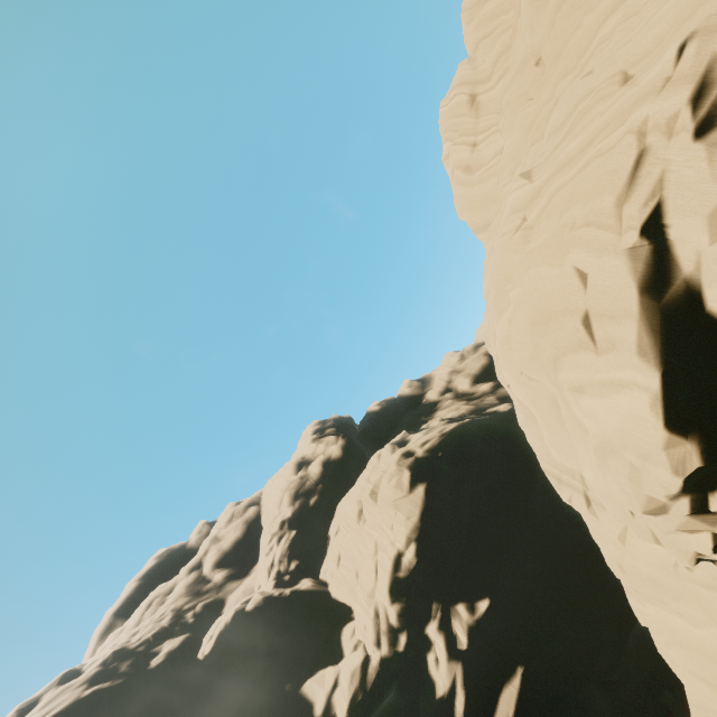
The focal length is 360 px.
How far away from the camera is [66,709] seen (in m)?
48.8

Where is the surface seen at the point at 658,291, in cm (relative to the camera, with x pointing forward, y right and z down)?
(905, 756, -168)

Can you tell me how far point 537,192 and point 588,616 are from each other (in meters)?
44.3

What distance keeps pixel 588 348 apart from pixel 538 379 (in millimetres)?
3357

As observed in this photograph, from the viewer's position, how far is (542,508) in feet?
154

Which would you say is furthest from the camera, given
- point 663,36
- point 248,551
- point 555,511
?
point 248,551

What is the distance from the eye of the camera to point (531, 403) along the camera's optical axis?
16.0m

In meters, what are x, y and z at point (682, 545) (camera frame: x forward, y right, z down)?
(11.94, 10.80, 6.21)

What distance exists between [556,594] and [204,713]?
156ft

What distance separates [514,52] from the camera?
19.1 m

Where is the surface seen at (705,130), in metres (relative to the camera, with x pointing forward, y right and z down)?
(7.98, 7.72, -5.08)

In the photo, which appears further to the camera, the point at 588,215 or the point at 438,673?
the point at 438,673

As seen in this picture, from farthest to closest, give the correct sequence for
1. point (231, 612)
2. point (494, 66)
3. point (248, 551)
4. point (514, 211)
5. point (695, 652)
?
point (248, 551) → point (231, 612) → point (494, 66) → point (695, 652) → point (514, 211)

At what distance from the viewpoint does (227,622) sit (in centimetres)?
5331

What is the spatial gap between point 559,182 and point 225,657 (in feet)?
224

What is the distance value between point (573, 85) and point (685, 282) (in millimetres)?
8901

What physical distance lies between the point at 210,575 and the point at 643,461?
84.6 metres

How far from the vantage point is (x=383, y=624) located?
1676 inches

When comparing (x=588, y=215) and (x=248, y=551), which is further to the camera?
(x=248, y=551)

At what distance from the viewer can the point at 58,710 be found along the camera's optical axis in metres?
48.7

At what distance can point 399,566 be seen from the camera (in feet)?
142

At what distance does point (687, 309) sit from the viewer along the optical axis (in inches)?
348
